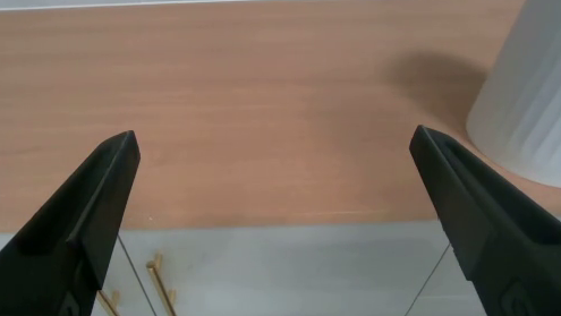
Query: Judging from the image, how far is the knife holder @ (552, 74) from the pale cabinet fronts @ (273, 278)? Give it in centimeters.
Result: 37.3 cm
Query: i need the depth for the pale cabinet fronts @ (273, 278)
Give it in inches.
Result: 18.9 in
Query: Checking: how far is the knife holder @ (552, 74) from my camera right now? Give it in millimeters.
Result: 365 mm
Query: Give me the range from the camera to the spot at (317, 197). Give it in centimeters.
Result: 39.9 cm
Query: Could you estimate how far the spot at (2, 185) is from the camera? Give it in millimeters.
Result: 391 mm
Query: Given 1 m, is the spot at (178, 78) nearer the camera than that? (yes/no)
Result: yes
